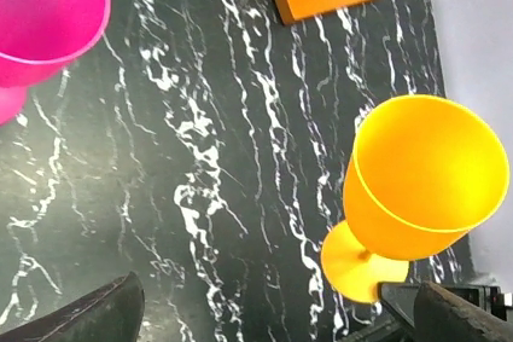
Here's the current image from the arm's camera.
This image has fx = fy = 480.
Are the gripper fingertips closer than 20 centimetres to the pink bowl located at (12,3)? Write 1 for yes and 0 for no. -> 0
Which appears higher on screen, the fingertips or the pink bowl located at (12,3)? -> the pink bowl located at (12,3)
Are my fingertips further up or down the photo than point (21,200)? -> down
